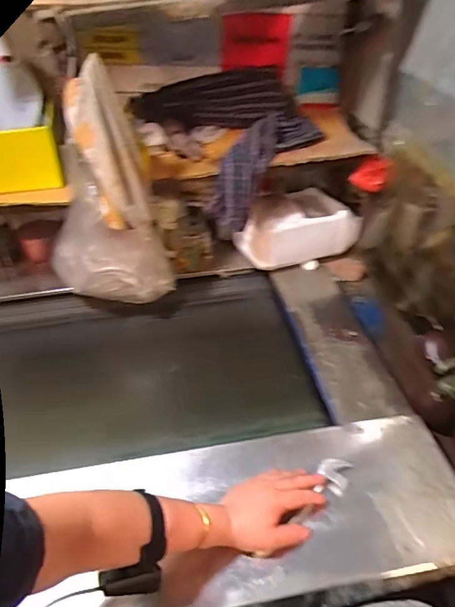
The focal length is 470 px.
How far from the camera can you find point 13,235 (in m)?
1.136

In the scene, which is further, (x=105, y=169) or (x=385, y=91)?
(x=385, y=91)

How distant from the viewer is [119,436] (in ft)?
2.631

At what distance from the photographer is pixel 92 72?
0.712m

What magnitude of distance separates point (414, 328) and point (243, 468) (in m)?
0.570

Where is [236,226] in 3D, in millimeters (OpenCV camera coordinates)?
(18, -156, 963)

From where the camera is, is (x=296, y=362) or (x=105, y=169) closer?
(x=105, y=169)

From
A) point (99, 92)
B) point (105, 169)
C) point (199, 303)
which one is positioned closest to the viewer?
point (99, 92)

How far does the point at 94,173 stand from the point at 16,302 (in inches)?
16.77

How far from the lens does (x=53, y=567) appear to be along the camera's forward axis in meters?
0.450

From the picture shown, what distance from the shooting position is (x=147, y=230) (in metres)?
0.859

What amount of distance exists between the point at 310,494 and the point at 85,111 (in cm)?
65.1

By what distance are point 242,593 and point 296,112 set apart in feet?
3.059

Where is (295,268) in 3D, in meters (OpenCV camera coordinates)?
(0.162, -0.083, 1.128)

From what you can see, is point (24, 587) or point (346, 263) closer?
point (24, 587)

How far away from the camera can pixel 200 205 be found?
1.195 meters

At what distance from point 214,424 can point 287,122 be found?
0.637 m

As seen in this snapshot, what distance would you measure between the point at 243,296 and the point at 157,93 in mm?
478

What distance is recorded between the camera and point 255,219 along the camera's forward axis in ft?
3.403

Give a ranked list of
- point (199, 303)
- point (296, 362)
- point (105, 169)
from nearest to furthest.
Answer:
point (105, 169) < point (296, 362) < point (199, 303)

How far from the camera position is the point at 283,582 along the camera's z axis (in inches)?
23.34

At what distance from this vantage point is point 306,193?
1.209 m

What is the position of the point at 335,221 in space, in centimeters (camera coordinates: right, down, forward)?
(25.0, -19.1, 109.7)
